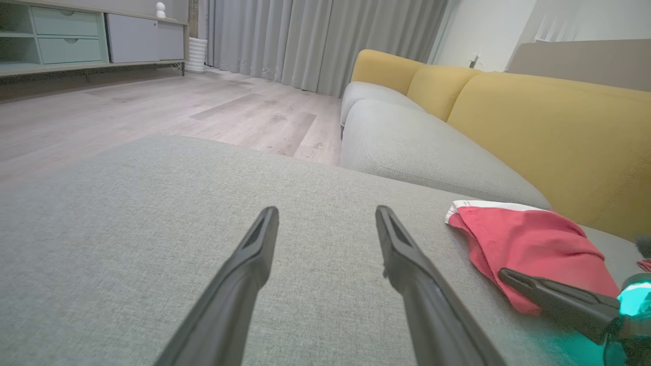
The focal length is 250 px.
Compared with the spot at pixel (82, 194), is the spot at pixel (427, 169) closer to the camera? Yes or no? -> no
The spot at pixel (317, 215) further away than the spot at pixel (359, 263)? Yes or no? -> yes
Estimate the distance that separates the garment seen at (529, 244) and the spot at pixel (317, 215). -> 23.0 cm
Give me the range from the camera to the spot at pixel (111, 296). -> 16.7 cm
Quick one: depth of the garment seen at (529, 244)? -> 25.7 cm
